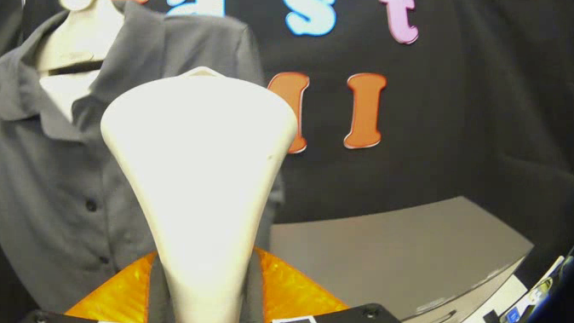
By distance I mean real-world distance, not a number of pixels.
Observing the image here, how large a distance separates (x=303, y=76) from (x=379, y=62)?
329 mm

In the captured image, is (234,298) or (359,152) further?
(359,152)

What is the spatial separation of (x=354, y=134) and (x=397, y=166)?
0.310 m

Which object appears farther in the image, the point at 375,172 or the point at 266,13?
the point at 375,172

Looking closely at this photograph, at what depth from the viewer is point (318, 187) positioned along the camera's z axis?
1.109 meters

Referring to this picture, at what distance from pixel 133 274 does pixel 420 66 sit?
4.033 feet

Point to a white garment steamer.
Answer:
(200, 178)

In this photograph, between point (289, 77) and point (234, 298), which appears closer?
point (234, 298)

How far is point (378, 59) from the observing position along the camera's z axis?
95.1cm

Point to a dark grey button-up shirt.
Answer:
(54, 178)

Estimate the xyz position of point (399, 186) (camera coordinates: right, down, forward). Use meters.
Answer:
(0.547, 0.144, 1.223)

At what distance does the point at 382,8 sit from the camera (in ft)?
2.854

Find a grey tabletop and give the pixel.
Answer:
(404, 255)

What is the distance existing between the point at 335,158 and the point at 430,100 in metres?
0.545

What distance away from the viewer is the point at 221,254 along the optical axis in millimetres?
112

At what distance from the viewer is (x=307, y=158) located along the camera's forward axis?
1041mm

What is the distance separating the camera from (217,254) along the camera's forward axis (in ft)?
0.364

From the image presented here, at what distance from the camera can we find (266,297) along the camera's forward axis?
3.73 inches

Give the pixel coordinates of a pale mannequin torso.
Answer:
[84,33]

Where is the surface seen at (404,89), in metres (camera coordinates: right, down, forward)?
(0.508, -0.310, 1.032)

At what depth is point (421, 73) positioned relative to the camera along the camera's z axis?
1024 mm
